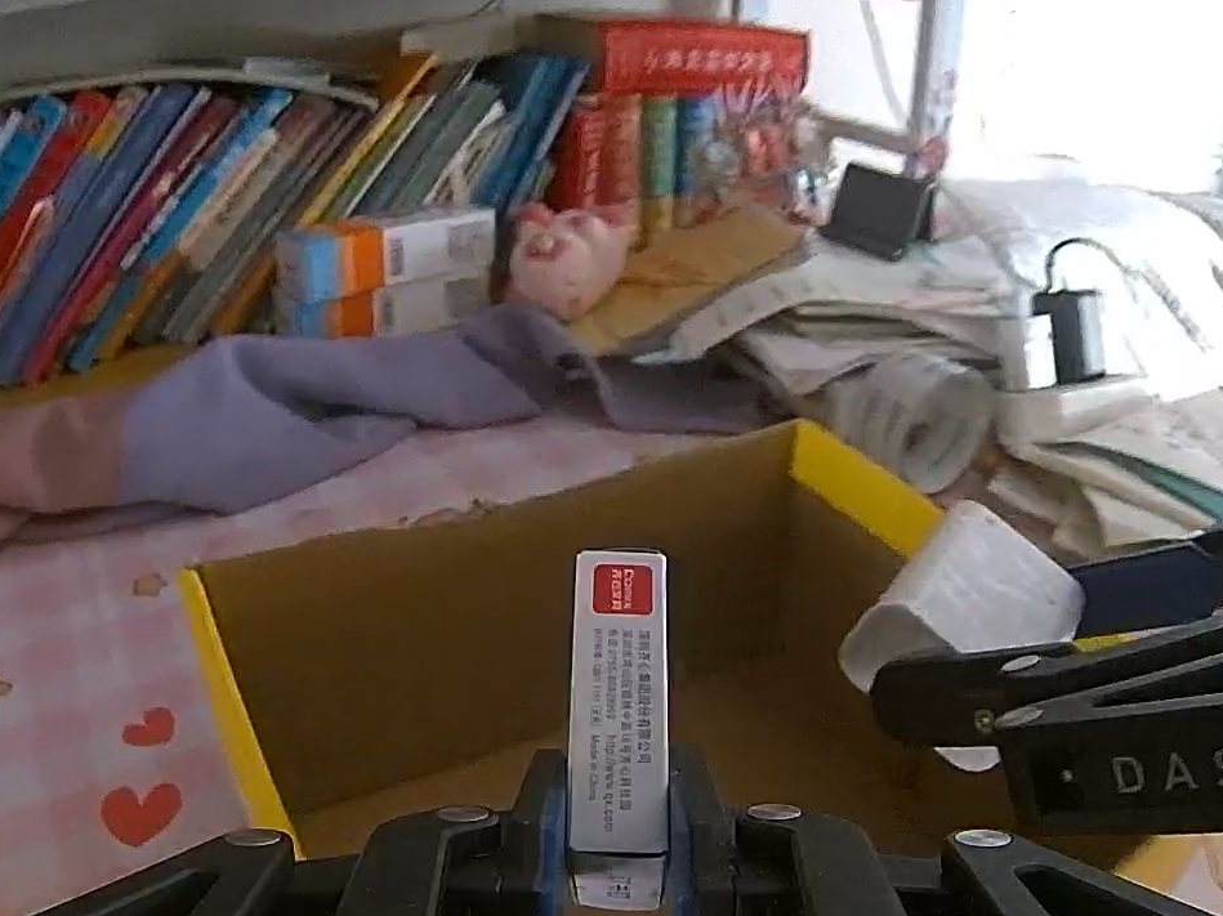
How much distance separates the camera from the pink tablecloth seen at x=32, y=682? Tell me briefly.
38.5 cm or so.
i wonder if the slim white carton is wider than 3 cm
No.
